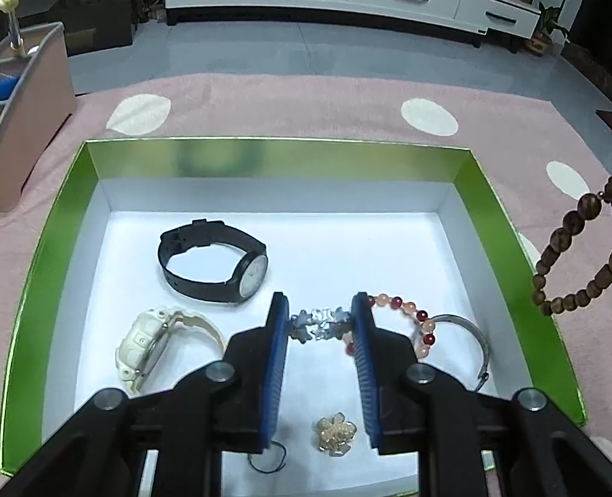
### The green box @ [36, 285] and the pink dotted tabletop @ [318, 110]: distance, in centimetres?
31.2 cm.

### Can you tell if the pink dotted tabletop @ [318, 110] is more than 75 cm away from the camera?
No.

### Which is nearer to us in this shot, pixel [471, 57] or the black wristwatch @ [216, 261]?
The black wristwatch @ [216, 261].

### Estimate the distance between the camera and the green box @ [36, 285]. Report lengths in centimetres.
15.2 cm.

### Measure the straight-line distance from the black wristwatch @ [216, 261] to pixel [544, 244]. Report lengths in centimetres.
29.1 cm.

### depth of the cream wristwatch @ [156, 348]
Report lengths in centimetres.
18.4 cm.

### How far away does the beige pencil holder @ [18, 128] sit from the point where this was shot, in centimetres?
23.8 cm.

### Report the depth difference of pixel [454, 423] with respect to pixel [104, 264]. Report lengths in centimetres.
-17.1 cm.

